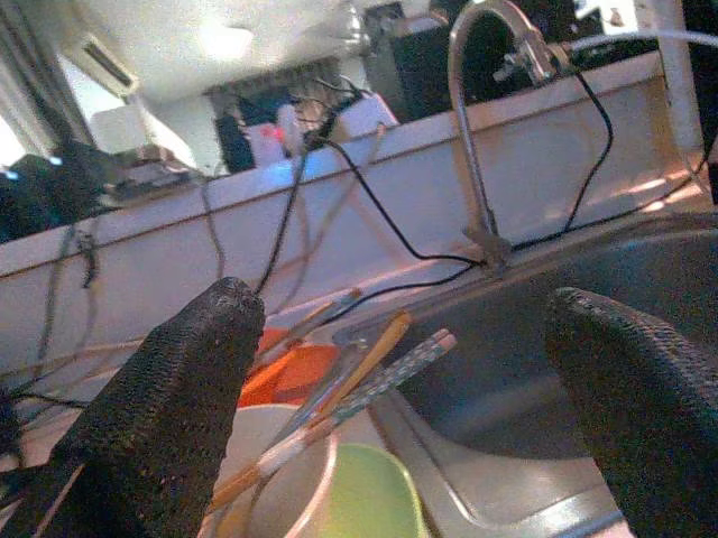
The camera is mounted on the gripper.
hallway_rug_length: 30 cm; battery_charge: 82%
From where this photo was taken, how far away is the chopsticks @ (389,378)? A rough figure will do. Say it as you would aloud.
Twenty-four centimetres

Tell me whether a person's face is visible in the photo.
No, there is no face visible in the photo.

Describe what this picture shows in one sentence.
Two dark textured gripper fingers frame a metal sink with a curved faucet, next to cups and a bunch of utensils, with cables running along the wall behind.

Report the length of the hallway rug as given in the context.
30 cm

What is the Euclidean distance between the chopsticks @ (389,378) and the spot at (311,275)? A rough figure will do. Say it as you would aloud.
Forty centimetres

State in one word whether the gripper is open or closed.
Open

